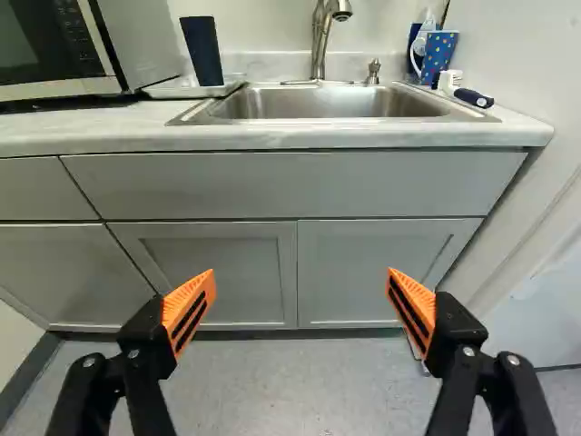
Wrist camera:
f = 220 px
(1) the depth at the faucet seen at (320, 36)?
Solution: 27.4 in
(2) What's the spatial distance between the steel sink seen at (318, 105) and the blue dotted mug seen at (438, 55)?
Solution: 15.7 in
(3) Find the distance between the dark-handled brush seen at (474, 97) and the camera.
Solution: 19.2 in
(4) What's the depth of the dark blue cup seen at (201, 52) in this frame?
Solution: 21.8 in
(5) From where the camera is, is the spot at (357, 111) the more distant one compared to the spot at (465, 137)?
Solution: yep
